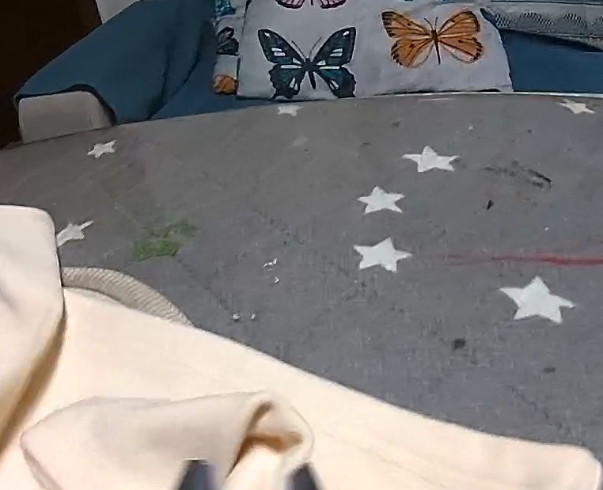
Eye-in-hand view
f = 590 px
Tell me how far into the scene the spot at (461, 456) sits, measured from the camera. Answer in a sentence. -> The camera is 150 mm from the spot at (461, 456).
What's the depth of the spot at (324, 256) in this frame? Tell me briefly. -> 268 mm from the camera.
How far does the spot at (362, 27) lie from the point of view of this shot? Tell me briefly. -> Looks like 1250 mm.
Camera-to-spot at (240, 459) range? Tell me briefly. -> 148 mm.
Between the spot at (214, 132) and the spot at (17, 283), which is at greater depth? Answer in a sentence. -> That would be the spot at (214, 132).
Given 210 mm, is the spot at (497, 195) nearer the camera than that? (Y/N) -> N
